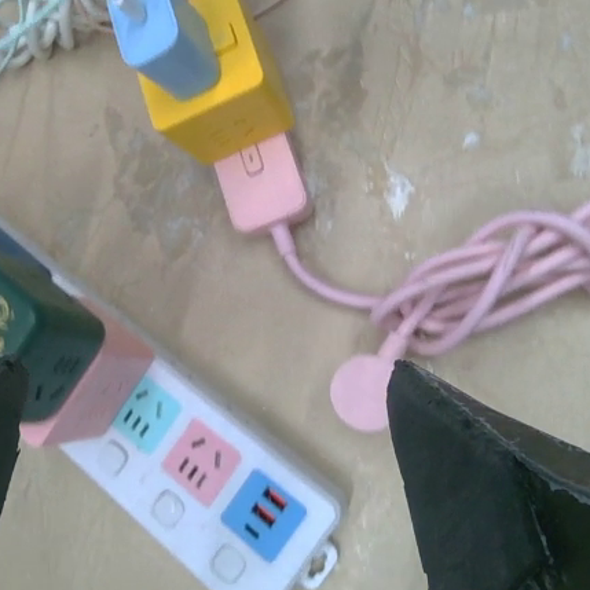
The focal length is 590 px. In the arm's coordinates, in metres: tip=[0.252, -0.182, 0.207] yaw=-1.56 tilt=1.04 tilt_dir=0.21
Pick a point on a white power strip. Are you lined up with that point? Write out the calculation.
White power strip: at (206, 482)
Spot straight below the gripper: (331, 373)
Gap right in the image: about -0.061 m
Gap up in the image: about -0.056 m
Image right, in the arm's axes = (cos(yaw), sin(yaw)) = (cos(-1.56), sin(-1.56)) = (0.011, -1.000)
Image up, in the arm's axes = (-sin(yaw), cos(yaw)) = (1.000, 0.011)
Move = gap right * image right + gap up * image up = -0.061 * (0.011, -1.000) + (-0.056) * (1.000, 0.011) = (-0.057, 0.060) m
New position = tip + move = (0.252, -0.182) + (-0.057, 0.060) = (0.195, -0.122) m
Length of the move = sqrt((-0.057)^2 + 0.060^2) = 0.083 m
Lined up (within 0.02 m)? 0.083 >= 0.02, so no
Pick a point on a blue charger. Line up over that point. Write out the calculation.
Blue charger: at (158, 25)
Spot straight below the gripper: (331, 373)
Gap right in the image: about -0.044 m
Gap up in the image: about 0.137 m
Image right, in the arm's axes = (cos(yaw), sin(yaw)) = (cos(-1.56), sin(-1.56)) = (0.011, -1.000)
Image up, in the arm's axes = (-sin(yaw), cos(yaw)) = (1.000, 0.011)
Move = gap right * image right + gap up * image up = -0.044 * (0.011, -1.000) + 0.137 * (1.000, 0.011) = (0.137, 0.046) m
New position = tip + move = (0.252, -0.182) + (0.137, 0.046) = (0.389, -0.136) m
Length of the move = sqrt(0.137^2 + 0.046^2) = 0.145 m
Lined up already (within 0.02 m)? 0.145 >= 0.02, so no
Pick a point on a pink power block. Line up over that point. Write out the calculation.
Pink power block: at (114, 373)
Spot straight below the gripper: (331, 373)
Gap right in the image: about -0.097 m
Gap up in the image: about -0.001 m
Image right, in the arm's axes = (cos(yaw), sin(yaw)) = (cos(-1.56), sin(-1.56)) = (0.011, -1.000)
Image up, in the arm's axes = (-sin(yaw), cos(yaw)) = (1.000, 0.011)
Move = gap right * image right + gap up * image up = -0.097 * (0.011, -1.000) + (-0.001) * (1.000, 0.011) = (-0.002, 0.097) m
New position = tip + move = (0.252, -0.182) + (-0.002, 0.097) = (0.250, -0.085) m
Length of the move = sqrt((-0.002)^2 + 0.097^2) = 0.097 m
Lined up already (within 0.02 m)? 0.097 >= 0.02, so no
